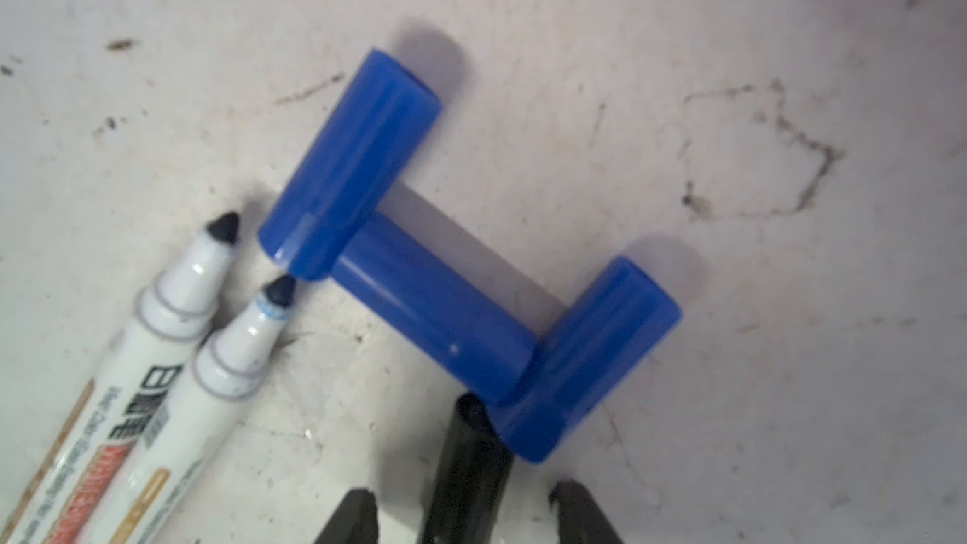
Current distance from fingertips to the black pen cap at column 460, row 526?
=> 0.7 centimetres
